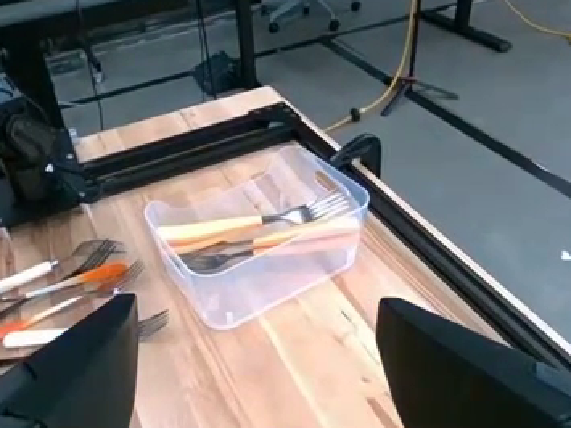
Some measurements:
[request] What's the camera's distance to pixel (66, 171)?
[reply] It's roughly 0.65 metres from the lens.
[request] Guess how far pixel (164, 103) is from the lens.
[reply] Pixel (164, 103) sits about 2.73 metres away.
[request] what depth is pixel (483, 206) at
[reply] Approximately 2.01 metres.
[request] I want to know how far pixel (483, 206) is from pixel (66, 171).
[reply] Approximately 1.69 metres.
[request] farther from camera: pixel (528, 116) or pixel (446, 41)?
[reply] The more distant is pixel (446, 41).
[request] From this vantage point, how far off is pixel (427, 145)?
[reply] That's 2.36 metres.
